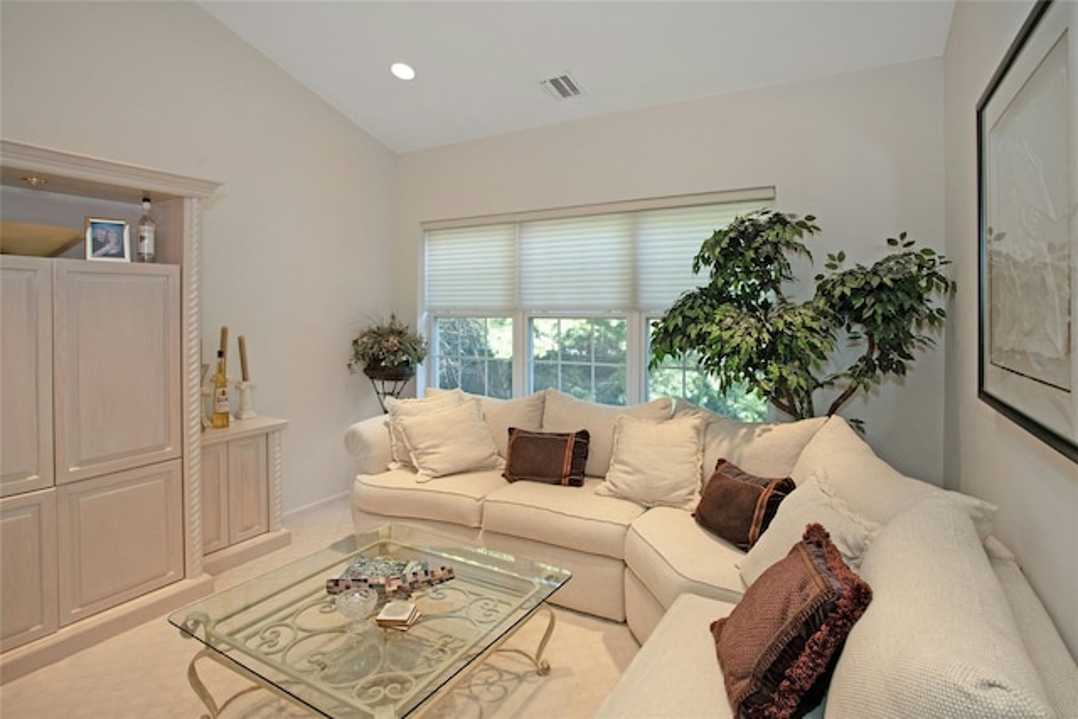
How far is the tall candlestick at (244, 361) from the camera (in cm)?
366.2
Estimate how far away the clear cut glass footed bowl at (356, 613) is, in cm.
189.0
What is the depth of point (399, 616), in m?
1.880
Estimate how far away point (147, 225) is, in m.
2.771
